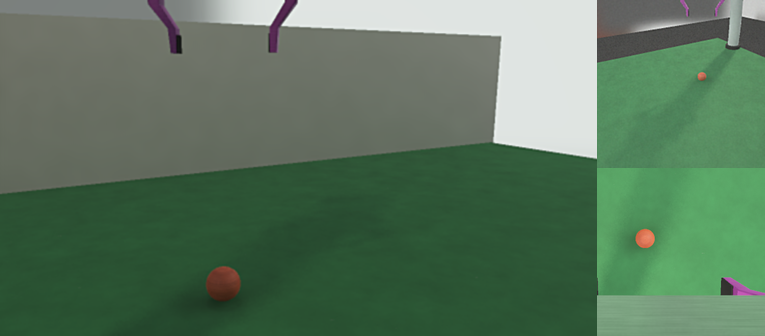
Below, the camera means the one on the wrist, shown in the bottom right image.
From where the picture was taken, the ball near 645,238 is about 35.7cm away.
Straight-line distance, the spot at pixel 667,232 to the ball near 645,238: 5.8cm.
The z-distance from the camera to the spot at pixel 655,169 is 37.0cm.
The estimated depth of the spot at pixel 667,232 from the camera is 39.9cm.
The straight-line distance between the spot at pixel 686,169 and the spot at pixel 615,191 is 14.3cm.
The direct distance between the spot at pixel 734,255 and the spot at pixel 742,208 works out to 9.6cm.
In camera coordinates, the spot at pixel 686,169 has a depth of 38.1cm.
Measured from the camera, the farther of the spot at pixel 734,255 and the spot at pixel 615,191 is the spot at pixel 734,255.
